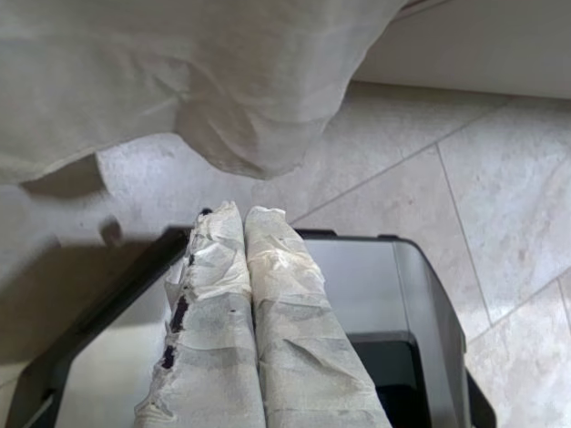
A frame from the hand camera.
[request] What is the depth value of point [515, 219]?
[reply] 40.9 inches
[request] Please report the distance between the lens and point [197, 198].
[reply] 29.2 inches
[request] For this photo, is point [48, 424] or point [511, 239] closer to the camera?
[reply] point [48, 424]
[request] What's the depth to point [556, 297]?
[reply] 43.4 inches
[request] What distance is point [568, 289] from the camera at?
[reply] 44.0 inches
